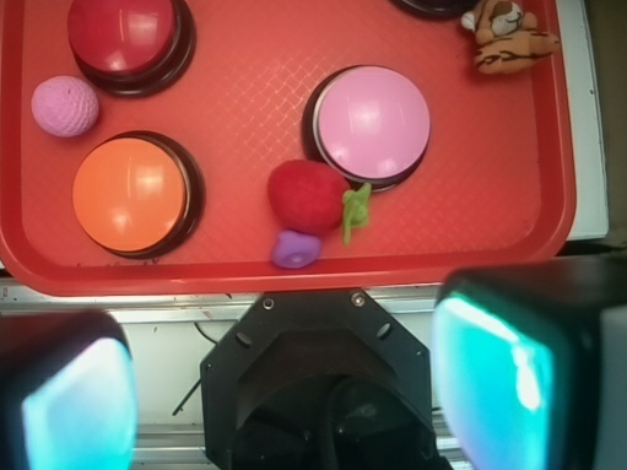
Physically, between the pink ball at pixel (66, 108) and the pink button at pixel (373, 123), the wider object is the pink button.
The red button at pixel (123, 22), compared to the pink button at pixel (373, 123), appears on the left side in the image.
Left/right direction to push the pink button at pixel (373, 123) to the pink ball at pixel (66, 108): left.
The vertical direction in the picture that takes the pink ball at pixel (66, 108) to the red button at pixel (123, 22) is up.
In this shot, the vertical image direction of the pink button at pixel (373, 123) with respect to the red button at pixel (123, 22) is down.
